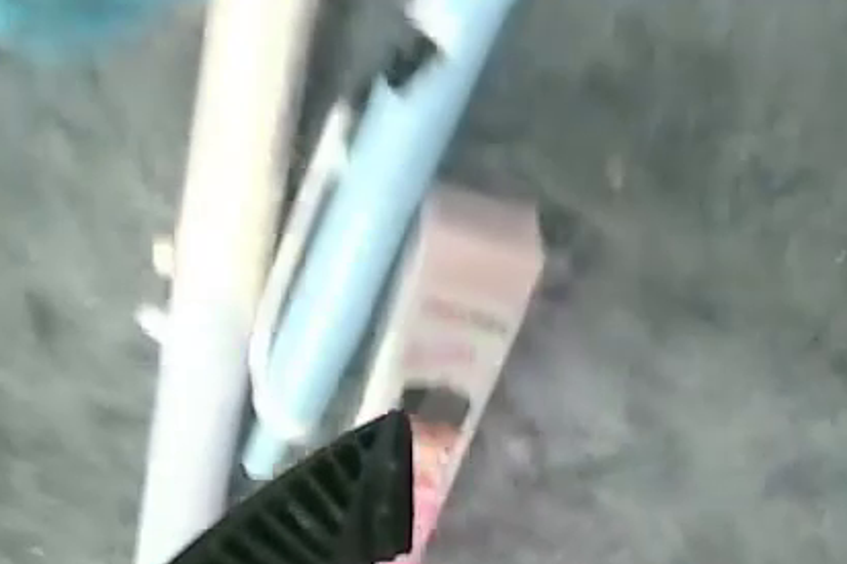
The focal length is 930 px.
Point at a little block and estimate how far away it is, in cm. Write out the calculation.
Pixel: (458, 318)
Opposite edges: (375, 356), (488, 399)
Size in the image = √((488 - 375)² + (399 - 356)²) = 121 px
True size ≈ 1.7 cm
Depth = focal length × true size / size in the image = 930 × 1.7 / 121 = 13.1 cm
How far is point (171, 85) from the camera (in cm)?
12.5
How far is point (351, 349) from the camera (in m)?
0.134
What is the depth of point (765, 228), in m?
0.132
